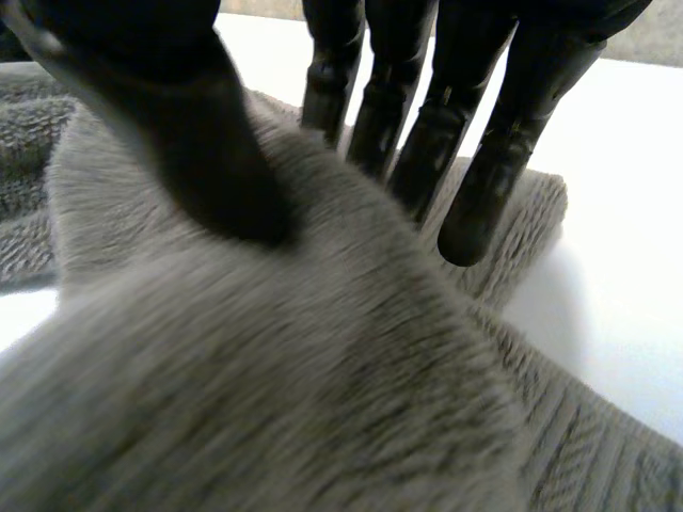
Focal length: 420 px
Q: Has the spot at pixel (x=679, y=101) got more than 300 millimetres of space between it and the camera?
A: Yes.
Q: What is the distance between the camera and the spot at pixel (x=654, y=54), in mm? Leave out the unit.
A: 439
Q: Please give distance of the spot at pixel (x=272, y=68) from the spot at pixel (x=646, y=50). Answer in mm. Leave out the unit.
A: 412
